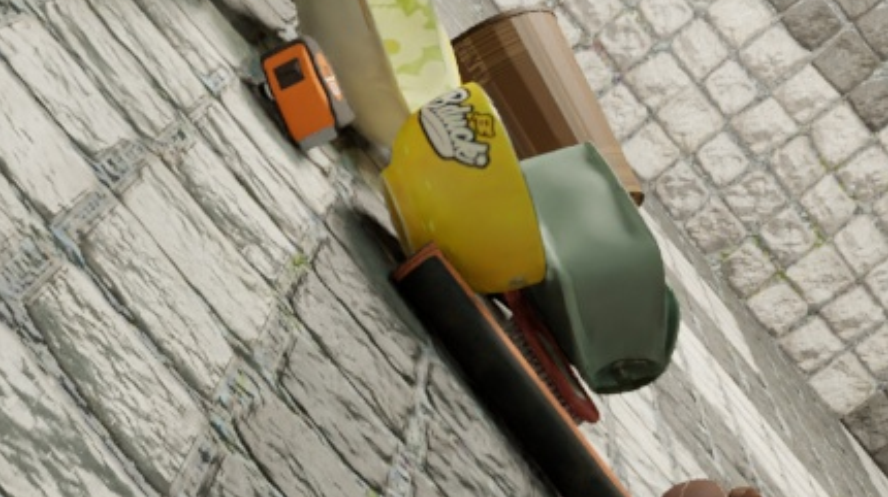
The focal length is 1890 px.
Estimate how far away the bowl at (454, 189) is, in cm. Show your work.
Opposite edges: (429, 100), (500, 293)
True span ≈ 11.5 cm
Span in pixels = √((500 − 429)² + (293 − 100)²) = 206 px
Distance = focal length × true span ÷ span in pixels = 1890 × 11.5 ÷ 206 = 105.5 cm
